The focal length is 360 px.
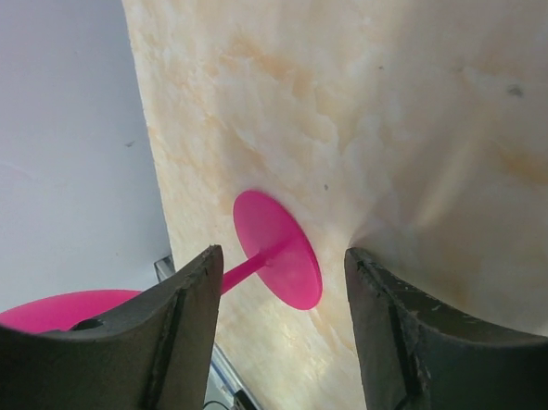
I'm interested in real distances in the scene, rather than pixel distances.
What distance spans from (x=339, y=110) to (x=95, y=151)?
0.319 m

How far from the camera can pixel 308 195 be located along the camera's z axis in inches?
6.15

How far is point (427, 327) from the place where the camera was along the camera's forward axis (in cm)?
7.0

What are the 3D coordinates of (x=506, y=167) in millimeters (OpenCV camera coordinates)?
(56, -9, 84)

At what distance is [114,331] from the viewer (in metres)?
0.068

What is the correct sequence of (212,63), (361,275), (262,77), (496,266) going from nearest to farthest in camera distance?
(496,266) → (361,275) → (262,77) → (212,63)

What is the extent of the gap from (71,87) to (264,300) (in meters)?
0.246

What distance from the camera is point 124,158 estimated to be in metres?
0.395

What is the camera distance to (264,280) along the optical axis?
23.1 cm

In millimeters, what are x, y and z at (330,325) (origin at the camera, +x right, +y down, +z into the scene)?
(30, 63, 188)

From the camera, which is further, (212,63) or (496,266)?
(212,63)

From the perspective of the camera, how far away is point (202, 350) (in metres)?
0.114

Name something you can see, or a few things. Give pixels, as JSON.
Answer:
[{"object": "pink glass", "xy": [277, 249]}]

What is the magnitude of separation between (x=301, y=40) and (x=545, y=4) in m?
0.071

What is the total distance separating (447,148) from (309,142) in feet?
0.187

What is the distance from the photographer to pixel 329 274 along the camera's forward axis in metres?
0.168

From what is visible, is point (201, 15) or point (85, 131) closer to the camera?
point (201, 15)

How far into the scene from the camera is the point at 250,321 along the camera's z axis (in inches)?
11.57
